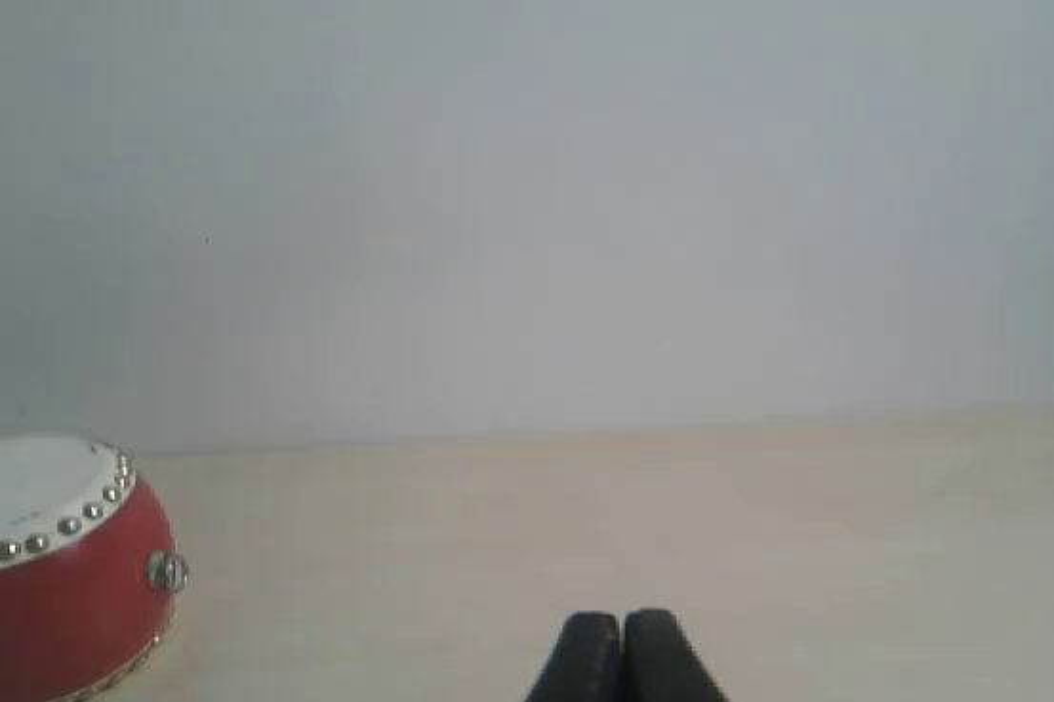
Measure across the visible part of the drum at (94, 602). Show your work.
True span ~ 12.8 cm
Opposite edges: (94, 441), (94, 695)
Span in the image = 695 - 441 = 254 px
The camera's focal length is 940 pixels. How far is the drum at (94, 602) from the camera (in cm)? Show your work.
Depth = focal length * true span / span in the image = 940 * 12.8 / 254 = 47.4 cm
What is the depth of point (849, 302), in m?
0.633
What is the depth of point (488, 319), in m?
0.620
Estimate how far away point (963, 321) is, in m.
0.648
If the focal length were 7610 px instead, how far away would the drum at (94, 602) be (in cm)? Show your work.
Depth = focal length * true span / span in the image = 7610 * 12.8 / 254 = 383.5 cm
